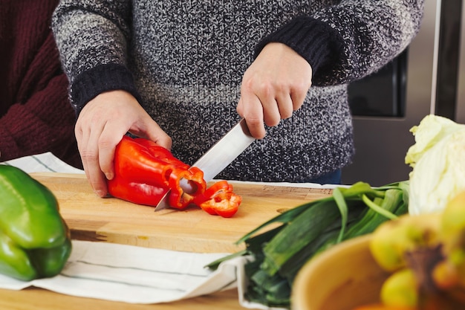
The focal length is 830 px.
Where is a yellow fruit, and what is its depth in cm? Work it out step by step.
Location: (403, 239)
Opposite edges: (373, 256), (439, 218)
Apparent size = √((439 − 373)² + (256 − 218)²) = 76 px
Physical size ≈ 6.0 cm
Distance from the camera = focal length × physical size ÷ apparent size = 830 × 6.0 ÷ 76 = 65.5 cm
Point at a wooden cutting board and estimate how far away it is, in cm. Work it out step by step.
Location: (169, 221)
Opposite edges: (62, 215), (327, 195)
Apparent size = √((327 − 62)² + (215 − 195)²) = 266 px
Physical size ≈ 34.7 cm
Distance from the camera = focal length × physical size ÷ apparent size = 830 × 34.7 ÷ 266 = 108.3 cm
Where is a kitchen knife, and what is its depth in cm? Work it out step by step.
Location: (218, 156)
Opposite edges: (155, 210), (248, 129)
Apparent size = √((248 − 155)² + (210 − 129)²) = 123 px
Physical size ≈ 16.9 cm
Distance from the camera = focal length × physical size ÷ apparent size = 830 × 16.9 ÷ 123 = 114.0 cm
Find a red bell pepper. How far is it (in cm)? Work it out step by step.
Location: (165, 176)
Opposite edges: (114, 161), (238, 206)
Apparent size = √((238 − 114)² + (206 − 161)²) = 132 px
Physical size ≈ 18.0 cm
Distance from the camera = focal length × physical size ÷ apparent size = 830 × 18.0 ÷ 132 = 113.2 cm
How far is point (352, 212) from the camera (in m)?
0.91
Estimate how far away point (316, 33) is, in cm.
111.0
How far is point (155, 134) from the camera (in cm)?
121.0
